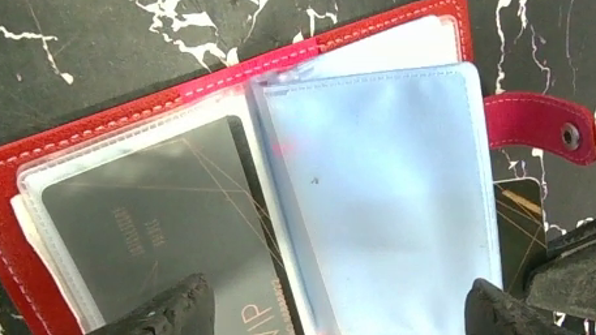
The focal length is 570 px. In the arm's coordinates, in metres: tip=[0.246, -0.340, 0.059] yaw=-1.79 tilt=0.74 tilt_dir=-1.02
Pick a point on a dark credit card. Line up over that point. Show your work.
Dark credit card: at (158, 215)
Spot straight below the gripper: (279, 241)
Offset right in the image ~ -0.035 m
Offset up in the image ~ 0.017 m
Image right, in the arm's axes = (cos(yaw), sin(yaw)) = (cos(-1.79), sin(-1.79)) = (-0.217, -0.976)
Image up, in the arm's axes = (-sin(yaw), cos(yaw)) = (0.976, -0.217)
Move = offset right * image right + offset up * image up = -0.035 * (-0.217, -0.976) + 0.017 * (0.976, -0.217) = (0.024, 0.030) m
Goal = tip + move = (0.246, -0.340) + (0.024, 0.030) = (0.270, -0.310) m
Distance to move = sqrt(0.024**2 + 0.030**2) = 0.038 m
Lined up already (within 0.02 m)? 0.038 >= 0.02, so no
